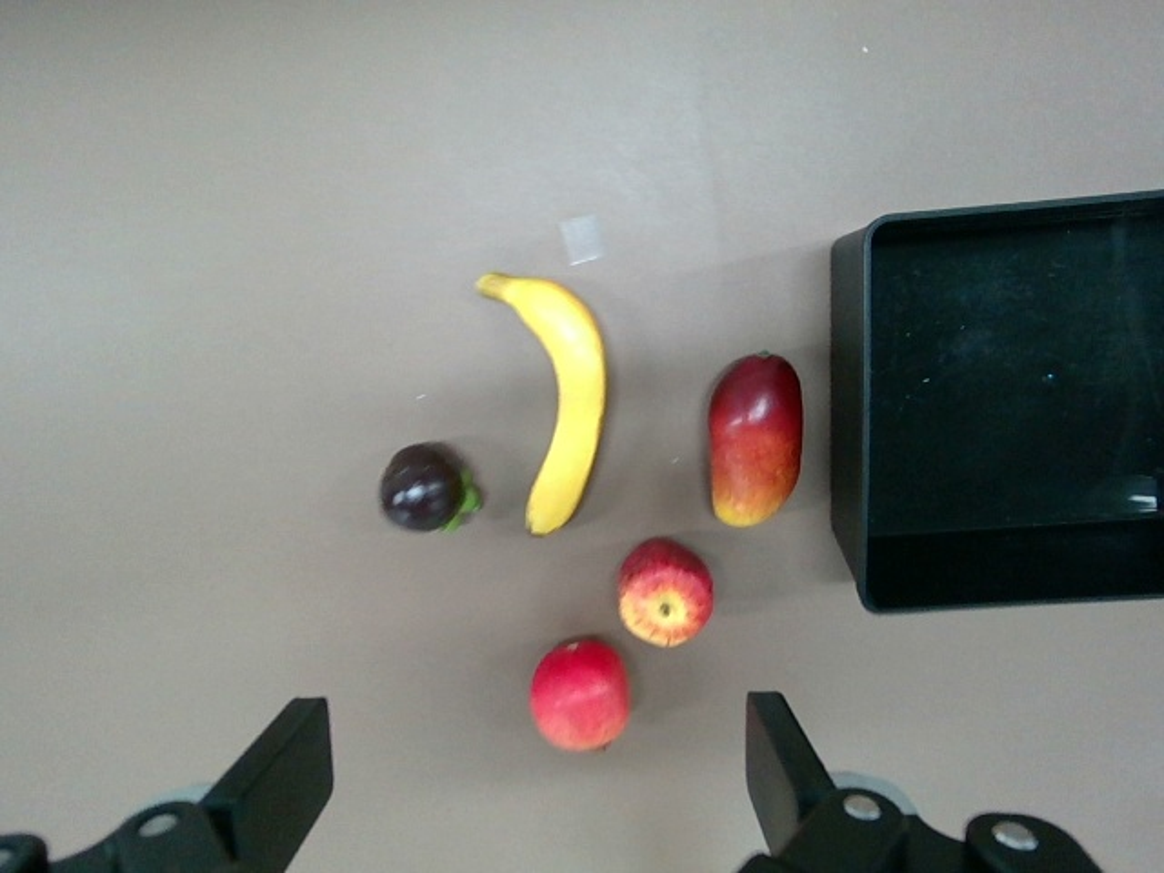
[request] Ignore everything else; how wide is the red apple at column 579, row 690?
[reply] 73 millimeters.
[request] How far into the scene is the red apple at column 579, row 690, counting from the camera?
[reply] 514 millimeters.
